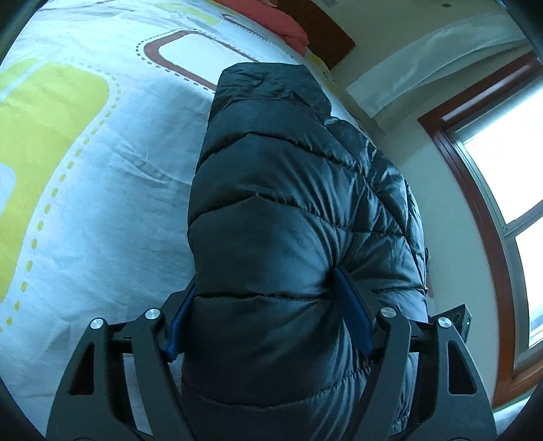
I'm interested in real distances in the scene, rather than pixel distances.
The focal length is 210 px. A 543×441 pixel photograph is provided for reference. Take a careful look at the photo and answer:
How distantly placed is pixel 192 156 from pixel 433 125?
1.015 m

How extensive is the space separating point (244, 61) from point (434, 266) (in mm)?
835

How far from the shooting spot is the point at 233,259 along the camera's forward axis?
84 mm

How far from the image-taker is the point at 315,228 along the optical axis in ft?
0.328

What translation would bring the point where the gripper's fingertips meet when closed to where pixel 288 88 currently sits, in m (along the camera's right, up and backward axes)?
(0.014, 0.146, -0.019)

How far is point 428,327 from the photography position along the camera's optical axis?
61mm

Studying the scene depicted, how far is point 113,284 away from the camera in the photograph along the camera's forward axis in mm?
89

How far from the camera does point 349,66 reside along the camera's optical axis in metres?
1.205

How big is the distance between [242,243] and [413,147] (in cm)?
97.6

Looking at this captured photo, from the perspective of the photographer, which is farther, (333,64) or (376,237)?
(333,64)

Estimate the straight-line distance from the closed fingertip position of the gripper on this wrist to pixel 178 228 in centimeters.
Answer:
7.0

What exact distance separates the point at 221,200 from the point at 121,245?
0.071 m

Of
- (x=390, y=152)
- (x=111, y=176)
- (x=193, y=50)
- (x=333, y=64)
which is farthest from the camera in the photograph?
(x=333, y=64)

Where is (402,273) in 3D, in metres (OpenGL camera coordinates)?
(0.089, -0.036, -0.118)

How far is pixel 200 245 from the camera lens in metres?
0.091

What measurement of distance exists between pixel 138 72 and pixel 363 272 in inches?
10.87

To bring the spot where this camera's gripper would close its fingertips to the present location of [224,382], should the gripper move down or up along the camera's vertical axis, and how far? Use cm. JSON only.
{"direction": "down", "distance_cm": 2.9}

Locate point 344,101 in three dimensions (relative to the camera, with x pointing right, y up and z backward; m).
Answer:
(0.381, 0.624, -0.917)

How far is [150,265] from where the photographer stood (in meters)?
0.110

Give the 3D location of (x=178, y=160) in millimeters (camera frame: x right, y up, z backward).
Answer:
(-75, 48, -150)

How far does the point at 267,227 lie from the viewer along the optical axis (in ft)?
0.288

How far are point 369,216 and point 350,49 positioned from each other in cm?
182.7

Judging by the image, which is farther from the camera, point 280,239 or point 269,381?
point 280,239

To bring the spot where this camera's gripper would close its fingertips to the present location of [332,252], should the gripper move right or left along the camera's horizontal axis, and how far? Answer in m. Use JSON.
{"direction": "right", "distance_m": 0.031}

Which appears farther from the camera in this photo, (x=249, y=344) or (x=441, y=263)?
(x=441, y=263)

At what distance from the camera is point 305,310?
83mm

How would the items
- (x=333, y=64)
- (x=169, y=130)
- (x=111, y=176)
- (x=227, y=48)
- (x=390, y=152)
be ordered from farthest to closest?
1. (x=333, y=64)
2. (x=390, y=152)
3. (x=227, y=48)
4. (x=169, y=130)
5. (x=111, y=176)
